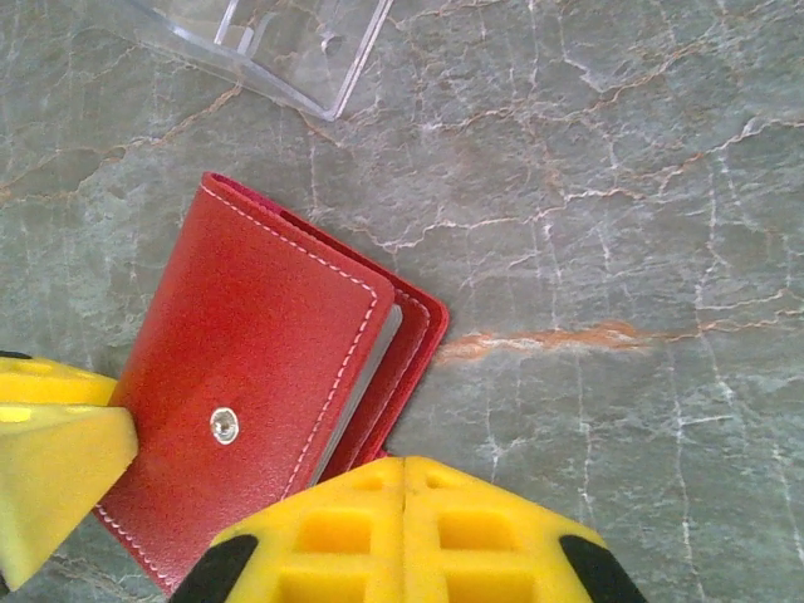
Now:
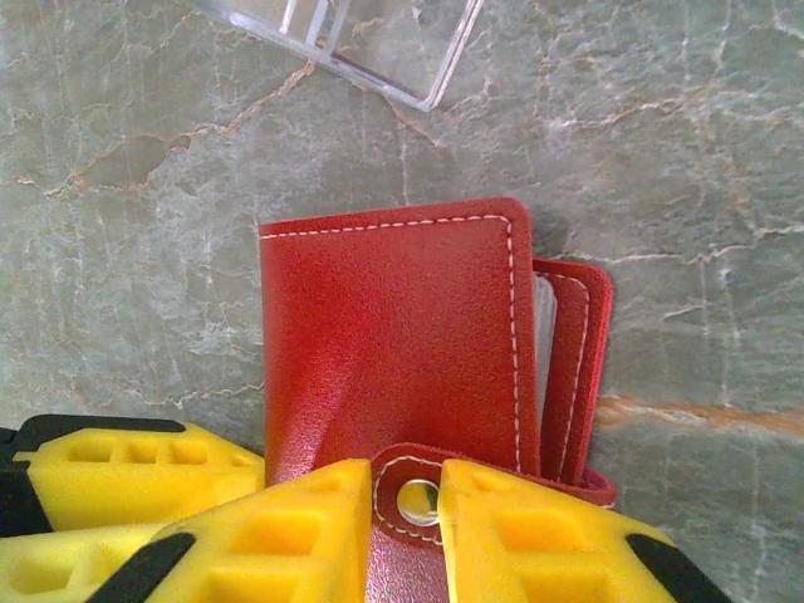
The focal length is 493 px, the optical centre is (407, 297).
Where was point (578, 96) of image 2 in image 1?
[443, 106]
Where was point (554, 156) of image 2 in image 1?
[427, 150]
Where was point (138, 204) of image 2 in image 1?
[67, 210]
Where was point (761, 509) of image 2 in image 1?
[585, 409]
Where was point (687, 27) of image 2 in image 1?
[512, 60]
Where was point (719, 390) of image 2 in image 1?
[550, 317]
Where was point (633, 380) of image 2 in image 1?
[490, 318]
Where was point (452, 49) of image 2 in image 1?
[351, 75]
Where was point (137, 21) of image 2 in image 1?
[83, 52]
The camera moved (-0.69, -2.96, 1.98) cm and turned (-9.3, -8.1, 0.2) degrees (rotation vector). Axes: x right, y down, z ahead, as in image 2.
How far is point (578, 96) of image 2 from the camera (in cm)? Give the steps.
In image 1: (443, 106)
Lens distortion: small
With the camera's turn undone = (443, 106) rotated by (9.3, 8.1, -0.2) degrees = (520, 1)
Parallax in y = 1 - 96 = -95 px
Pixels from centre = 1 - 297 = -296 px
Depth = (focal length · move down - pixels from centre · move ahead) / parallax = (493 · (-2.96) - (-296) · 1.98) / (-95) = (-1459.28 - (-586.08)) / (-95) = -873.2 / (-95) = 9.2 cm
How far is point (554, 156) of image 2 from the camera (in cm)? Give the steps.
In image 1: (427, 150)
Lens distortion: small
With the camera's turn undone = (427, 150) rotated by (9.3, 8.1, -0.2) degrees = (501, 54)
Parallax in y = 54 - 156 = -102 px
Pixels from centre = 54 - 297 = -243 px
Depth = (focal length · move down - pixels from centre · move ahead) / parallax = (493 · (-2.96) - (-243) · 1.98) / (-102) = (-1459.28 - (-481.14)) / (-102) = -978.14 / (-102) = 9.6 cm
